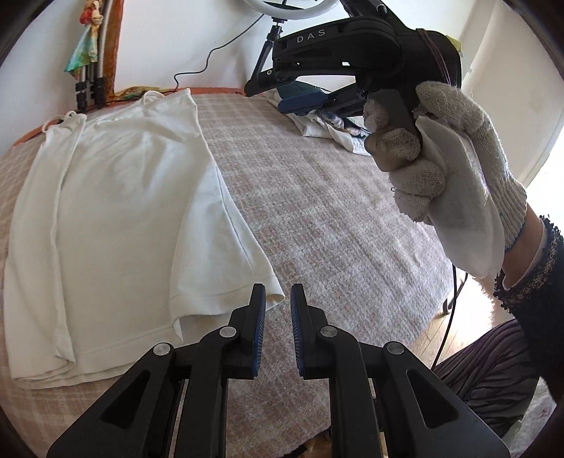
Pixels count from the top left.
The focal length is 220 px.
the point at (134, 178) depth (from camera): 0.188 m
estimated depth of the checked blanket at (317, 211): 0.239 m
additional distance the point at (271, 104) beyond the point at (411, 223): 0.139 m
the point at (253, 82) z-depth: 0.159 m
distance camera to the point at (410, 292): 0.208 m
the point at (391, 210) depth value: 0.292 m
